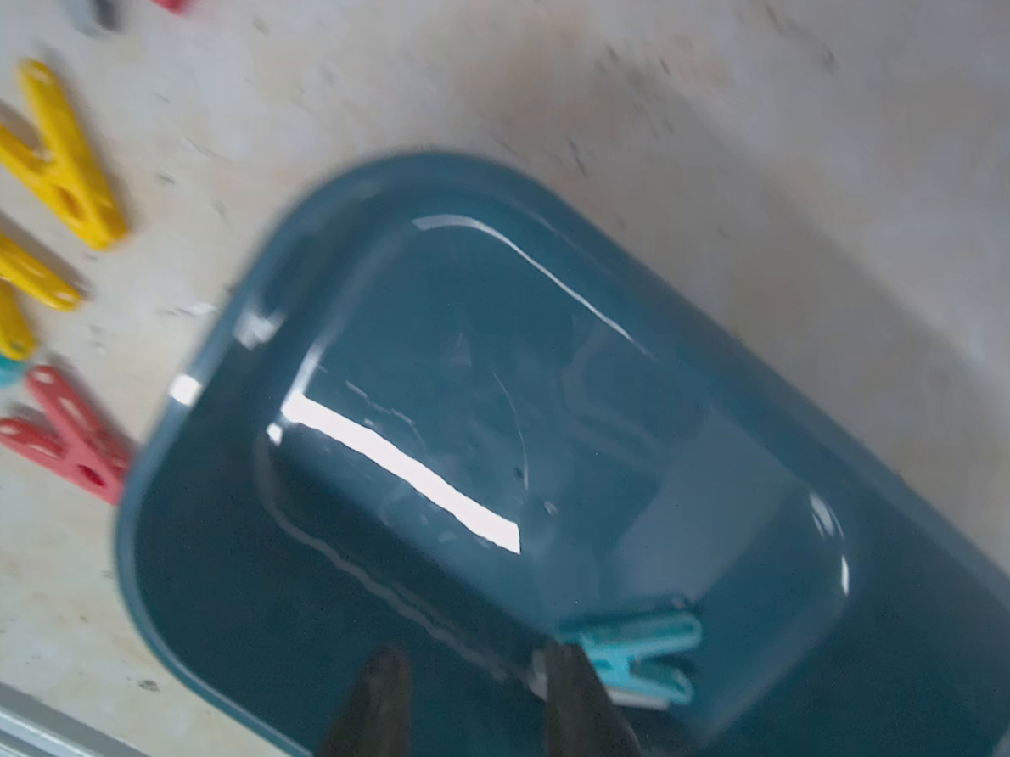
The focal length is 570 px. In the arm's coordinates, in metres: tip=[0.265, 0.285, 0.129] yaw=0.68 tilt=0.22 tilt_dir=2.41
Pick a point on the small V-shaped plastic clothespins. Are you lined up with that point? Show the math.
Small V-shaped plastic clothespins: at (70, 191)
Spot straight below the gripper: (496, 390)
Error right in the picture ≈ -0.141 m
Error up in the picture ≈ 0.064 m
Picture right, in the arm's axes = (cos(yaw), sin(yaw)) = (cos(0.68), sin(0.68)) = (0.778, 0.629)
Picture up, in the arm's axes = (-sin(yaw), cos(yaw)) = (-0.629, 0.778)
Move = error right × picture right + error up × picture up = -0.141 × (0.778, 0.629) + 0.064 × (-0.629, 0.778) = (-0.150, -0.039) m
Goal = tip + move = (0.265, 0.285) + (-0.150, -0.039) = (0.115, 0.246) m
Distance to move = √((-0.150)² + (-0.039)²) = 0.155 m
Lined up (within 0.02 m)? 0.155 ≥ 0.02, so no
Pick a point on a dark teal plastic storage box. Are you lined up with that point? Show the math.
Dark teal plastic storage box: at (472, 355)
Spot straight below the gripper: (496, 390)
Error right in the picture ≈ -0.008 m
Error up in the picture ≈ 0.012 m
Picture right, in the arm's axes = (cos(yaw), sin(yaw)) = (cos(0.68), sin(0.68)) = (0.778, 0.629)
Picture up, in the arm's axes = (-sin(yaw), cos(yaw)) = (-0.629, 0.778)
Move = error right × picture right + error up × picture up = -0.008 × (0.778, 0.629) + 0.012 × (-0.629, 0.778) = (-0.014, 0.004) m
Goal = tip + move = (0.265, 0.285) + (-0.014, 0.004) = (0.251, 0.289) m
Distance to move = √((-0.014)² + 0.004²) = 0.015 m
Lined up (within 0.02 m)? 0.015 < 0.02, so yes
